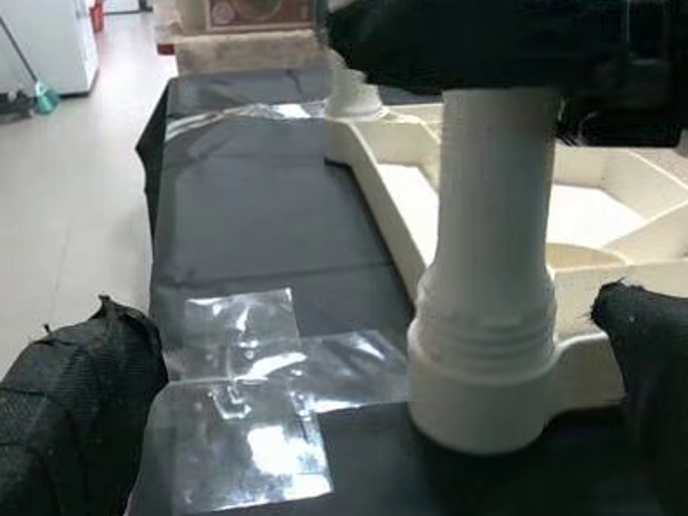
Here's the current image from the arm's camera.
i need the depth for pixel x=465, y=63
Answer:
Looks like 19.2 cm.
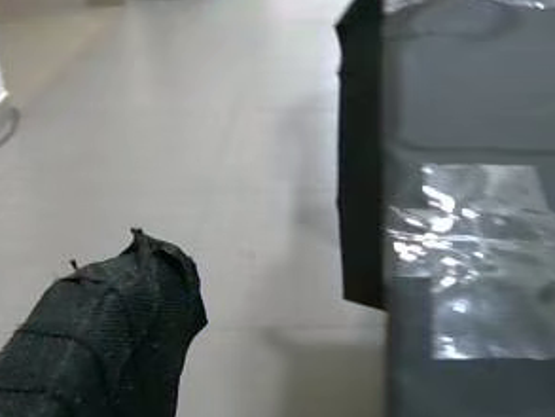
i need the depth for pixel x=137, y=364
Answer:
Looks like 8.4 cm.
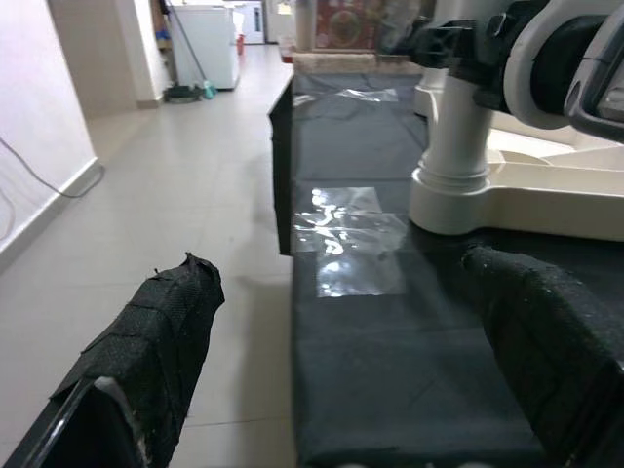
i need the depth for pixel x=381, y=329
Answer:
Looks like 22.0 cm.
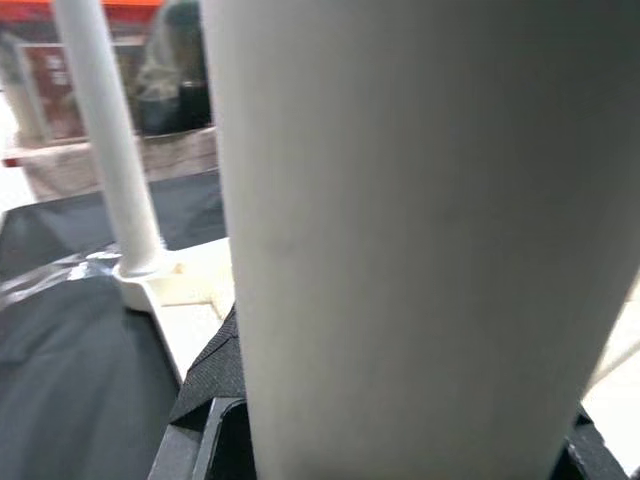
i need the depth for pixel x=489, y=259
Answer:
Looks like 5.2 cm.
